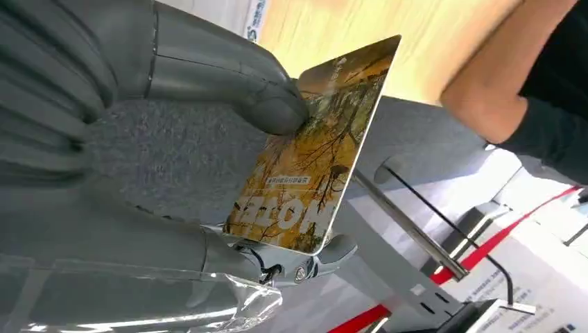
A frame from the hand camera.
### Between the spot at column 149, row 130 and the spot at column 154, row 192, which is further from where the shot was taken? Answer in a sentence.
The spot at column 154, row 192 is further away.

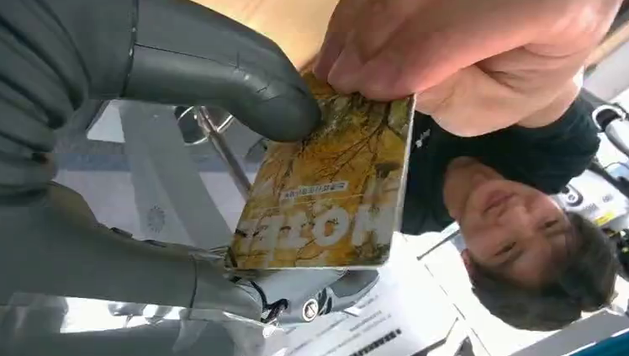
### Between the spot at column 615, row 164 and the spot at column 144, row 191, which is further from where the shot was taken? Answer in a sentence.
The spot at column 615, row 164 is further away.

